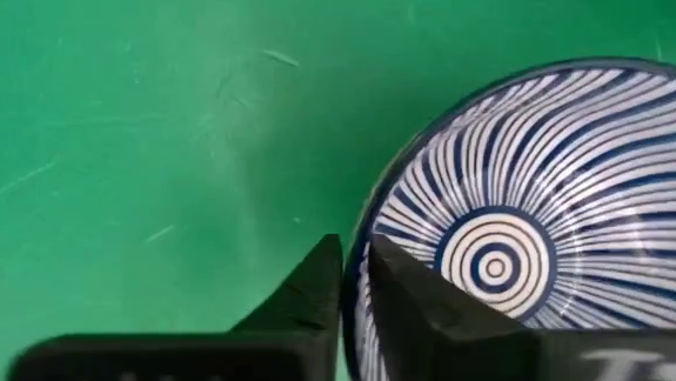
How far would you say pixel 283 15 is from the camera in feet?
0.451

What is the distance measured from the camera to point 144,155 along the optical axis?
5.30 inches

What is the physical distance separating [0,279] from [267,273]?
0.099 m

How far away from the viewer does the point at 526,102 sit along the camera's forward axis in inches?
4.44

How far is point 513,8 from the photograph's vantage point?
141 millimetres

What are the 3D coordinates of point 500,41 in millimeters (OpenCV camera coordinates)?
(59, -54, 141)

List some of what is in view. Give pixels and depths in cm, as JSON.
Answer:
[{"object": "small dark-blue patterned bowl", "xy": [516, 251], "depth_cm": 12.4}]

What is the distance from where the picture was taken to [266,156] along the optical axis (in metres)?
0.138

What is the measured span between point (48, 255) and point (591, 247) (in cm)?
18.7

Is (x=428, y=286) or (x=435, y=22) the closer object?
(x=428, y=286)

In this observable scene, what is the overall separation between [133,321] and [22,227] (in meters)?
0.052

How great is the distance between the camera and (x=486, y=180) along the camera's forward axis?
119 millimetres

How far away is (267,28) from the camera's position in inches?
5.40

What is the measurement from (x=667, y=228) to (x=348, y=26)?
0.398 ft

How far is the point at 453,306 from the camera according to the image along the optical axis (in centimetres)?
6.6

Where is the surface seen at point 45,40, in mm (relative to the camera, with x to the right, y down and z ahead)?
(-102, -52, 131)

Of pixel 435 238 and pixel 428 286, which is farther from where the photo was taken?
pixel 435 238

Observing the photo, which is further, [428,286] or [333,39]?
[333,39]
